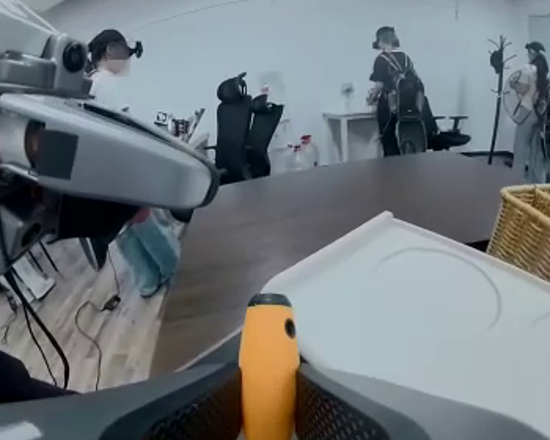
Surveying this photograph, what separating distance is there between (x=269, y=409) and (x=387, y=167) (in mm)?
616

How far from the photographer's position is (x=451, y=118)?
2376 millimetres

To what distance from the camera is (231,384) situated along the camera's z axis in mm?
83

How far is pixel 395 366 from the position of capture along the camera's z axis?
0.089 metres

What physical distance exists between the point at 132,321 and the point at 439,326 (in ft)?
4.944

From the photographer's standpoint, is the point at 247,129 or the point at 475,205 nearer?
the point at 475,205

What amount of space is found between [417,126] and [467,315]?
2.260 meters

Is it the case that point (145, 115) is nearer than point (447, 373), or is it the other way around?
point (447, 373)

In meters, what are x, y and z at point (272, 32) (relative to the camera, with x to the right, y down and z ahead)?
(-0.022, -2.030, 2.257)

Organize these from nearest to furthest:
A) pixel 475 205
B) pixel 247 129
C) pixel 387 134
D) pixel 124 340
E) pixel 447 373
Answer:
pixel 447 373 < pixel 475 205 < pixel 124 340 < pixel 247 129 < pixel 387 134

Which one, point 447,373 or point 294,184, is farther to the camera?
point 294,184

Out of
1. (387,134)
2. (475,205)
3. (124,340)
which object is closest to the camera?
(475,205)

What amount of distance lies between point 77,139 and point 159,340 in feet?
0.644

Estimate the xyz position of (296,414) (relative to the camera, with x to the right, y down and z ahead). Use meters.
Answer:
(0.010, 0.087, 0.086)

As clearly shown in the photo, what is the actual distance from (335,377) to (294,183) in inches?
19.94

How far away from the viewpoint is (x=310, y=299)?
0.137 metres

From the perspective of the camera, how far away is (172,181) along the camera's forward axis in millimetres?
95

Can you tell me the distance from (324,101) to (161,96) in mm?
1837

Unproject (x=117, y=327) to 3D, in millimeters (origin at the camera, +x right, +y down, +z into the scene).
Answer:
(-922, 603, 1135)

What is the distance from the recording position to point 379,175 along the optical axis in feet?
1.754

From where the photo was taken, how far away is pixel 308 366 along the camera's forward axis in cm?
9.0

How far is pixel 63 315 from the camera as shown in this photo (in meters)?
1.266

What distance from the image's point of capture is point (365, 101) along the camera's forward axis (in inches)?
102.13
